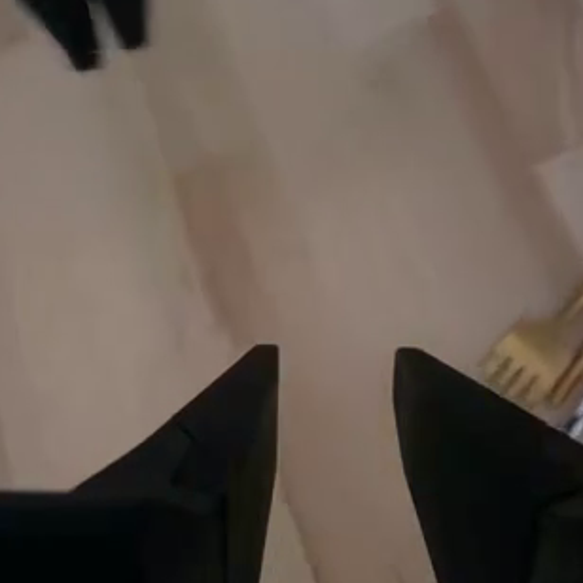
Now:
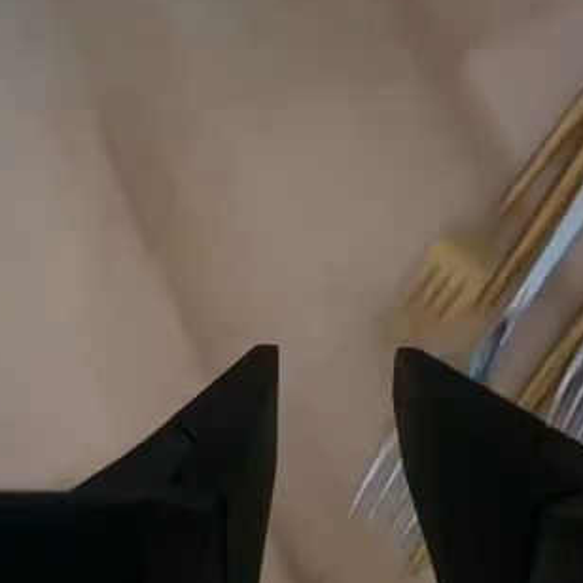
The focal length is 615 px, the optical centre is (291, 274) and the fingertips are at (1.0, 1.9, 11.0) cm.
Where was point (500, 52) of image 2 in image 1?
[574, 160]
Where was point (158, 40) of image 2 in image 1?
[245, 125]
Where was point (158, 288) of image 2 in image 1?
[223, 350]
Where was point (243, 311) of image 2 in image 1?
[307, 379]
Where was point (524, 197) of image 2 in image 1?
out of view
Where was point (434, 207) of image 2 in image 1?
[505, 303]
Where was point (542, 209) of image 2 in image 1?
out of view
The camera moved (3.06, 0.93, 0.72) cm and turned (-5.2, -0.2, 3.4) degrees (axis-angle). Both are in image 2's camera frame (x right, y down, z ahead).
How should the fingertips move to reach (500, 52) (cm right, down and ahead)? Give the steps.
Same point in image 1: (574, 160)
Lens distortion: small
With the camera's turn undone = (574, 160) rotated by (5.2, 0.2, -3.4) degrees = (574, 84)
Parallax in x = 574 − 500 = 74 px
Pixels from centre = 574 − 291 = 283 px
Depth = (focal length × move right − pixels from centre × move ahead) ÷ parallax = (615 × 3.06 − 283 × 0.72) ÷ 74 = (1881.9 − 203.76) ÷ 74 = 1678.14 ÷ 74 = 22.7 cm
Right of the camera = (x − centre x) × depth ÷ focal length = (500 − 291) × 22.7 ÷ 615 = 7.7 cm
Down from the camera = (y − centre y) × depth ÷ focal length = (52 − 274) × 22.7 ÷ 615 = -8.2 cm
From the fingertips = (right, down, depth) − fingertips = (7.7, -8.2, 22.7) − (1.0, 1.9, 11.0) = (6.7, -10.1, 11.7) cm
If I closed now, would that point be between the fingertips? no
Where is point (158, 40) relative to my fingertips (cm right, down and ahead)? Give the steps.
Same point in image 1: (245, 125)
Lens distortion: small
With the camera's turn undone = (245, 125) rotated by (5.2, 0.2, -3.4) degrees = (235, 68)
Parallax in x = 235 − 158 = 77 px
Pixels from centre = 235 − 291 = -56 px
Depth = (focal length × move right − pixels from centre × move ahead) ÷ parallax = (615 × 3.06 − (-56) × 0.72) ÷ 77 = (1881.9 − (-40.32)) ÷ 77 = 1922.22 ÷ 77 = 25.0 cm
Right of the camera = (x − centre x) × depth ÷ focal length = (158 − 291) × 25.0 ÷ 615 = -5.4 cm
Down from the camera = (y − centre y) × depth ÷ focal length = (40 − 274) × 25.0 ÷ 615 = -9.5 cm
From the fingertips = (right, down, depth) − fingertips = (-5.4, -9.5, 25.0) − (1.0, 1.9, 11.0) = (-6.4, -11.4, 14.0) cm
If I closed now, would that point be between the fingertips? no
